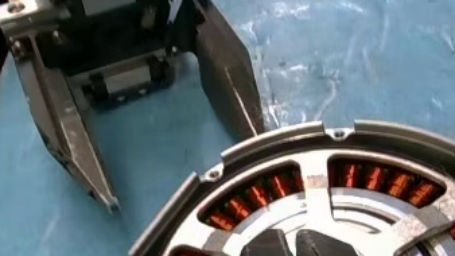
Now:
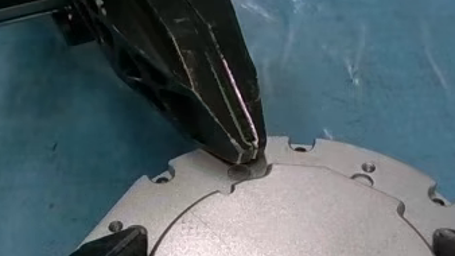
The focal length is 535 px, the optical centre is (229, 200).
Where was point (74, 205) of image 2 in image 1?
hidden
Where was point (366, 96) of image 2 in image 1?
out of view
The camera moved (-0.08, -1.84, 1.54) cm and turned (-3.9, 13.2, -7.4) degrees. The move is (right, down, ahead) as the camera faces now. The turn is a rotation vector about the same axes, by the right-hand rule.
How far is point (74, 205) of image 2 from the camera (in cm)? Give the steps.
In image 1: hidden, so can't triangulate
Depth ≈ 16.0 cm
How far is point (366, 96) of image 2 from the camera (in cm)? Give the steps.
In image 1: out of view, so can't triangulate
Depth ≈ 19.4 cm
